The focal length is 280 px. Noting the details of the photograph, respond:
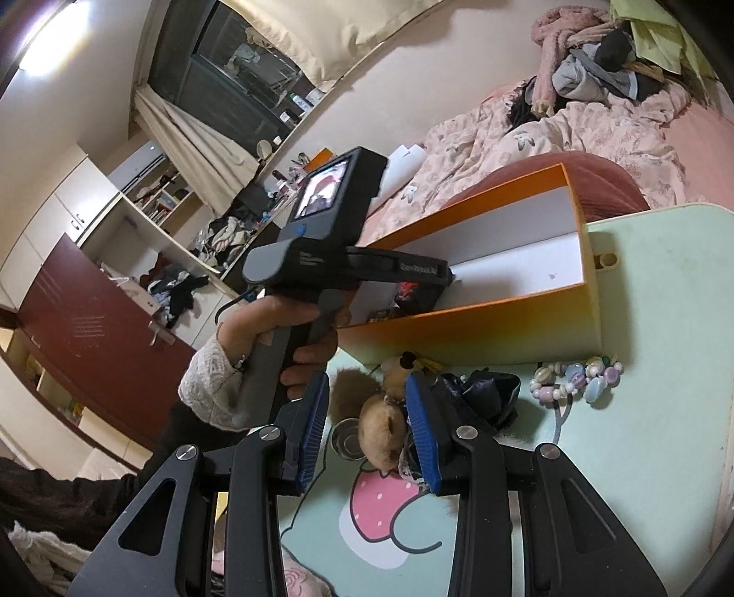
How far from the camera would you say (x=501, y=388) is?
0.430 feet

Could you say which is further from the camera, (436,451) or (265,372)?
(265,372)

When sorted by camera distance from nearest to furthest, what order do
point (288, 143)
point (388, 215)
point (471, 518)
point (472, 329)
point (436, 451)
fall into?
point (471, 518) → point (436, 451) → point (472, 329) → point (388, 215) → point (288, 143)

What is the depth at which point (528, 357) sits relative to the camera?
153 mm

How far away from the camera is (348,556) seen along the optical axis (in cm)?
13.2

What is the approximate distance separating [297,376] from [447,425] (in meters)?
0.147

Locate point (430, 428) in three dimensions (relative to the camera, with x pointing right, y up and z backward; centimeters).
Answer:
(1.8, -3.3, -7.5)

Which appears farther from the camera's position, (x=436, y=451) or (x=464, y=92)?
(x=464, y=92)

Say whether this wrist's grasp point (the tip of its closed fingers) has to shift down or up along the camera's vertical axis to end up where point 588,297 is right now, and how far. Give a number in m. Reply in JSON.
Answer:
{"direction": "up", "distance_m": 0.044}

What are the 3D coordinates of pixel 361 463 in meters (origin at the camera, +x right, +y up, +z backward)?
(-0.004, -0.110, -0.187)

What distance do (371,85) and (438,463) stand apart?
1.460 meters

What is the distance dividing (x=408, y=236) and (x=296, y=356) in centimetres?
18.2

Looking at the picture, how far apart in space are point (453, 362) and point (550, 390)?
0.082 metres

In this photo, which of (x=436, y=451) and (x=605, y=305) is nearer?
(x=436, y=451)

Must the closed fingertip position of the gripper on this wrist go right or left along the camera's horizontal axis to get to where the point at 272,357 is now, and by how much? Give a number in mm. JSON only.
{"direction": "left", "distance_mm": 72}

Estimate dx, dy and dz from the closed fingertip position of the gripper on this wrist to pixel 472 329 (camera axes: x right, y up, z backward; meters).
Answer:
(0.062, 0.027, -0.031)

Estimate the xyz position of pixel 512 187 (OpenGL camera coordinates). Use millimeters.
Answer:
(117, 102, -189)

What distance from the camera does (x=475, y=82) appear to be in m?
0.812

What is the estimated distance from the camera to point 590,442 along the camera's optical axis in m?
0.094

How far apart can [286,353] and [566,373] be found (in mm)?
187

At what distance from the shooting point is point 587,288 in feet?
0.322

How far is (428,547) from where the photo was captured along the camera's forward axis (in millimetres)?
113

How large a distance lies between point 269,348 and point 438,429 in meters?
0.155

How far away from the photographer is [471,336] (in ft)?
0.546

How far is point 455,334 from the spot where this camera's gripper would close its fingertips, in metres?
0.073

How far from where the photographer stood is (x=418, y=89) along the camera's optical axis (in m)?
0.952

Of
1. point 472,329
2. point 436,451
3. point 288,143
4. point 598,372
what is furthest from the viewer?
point 288,143
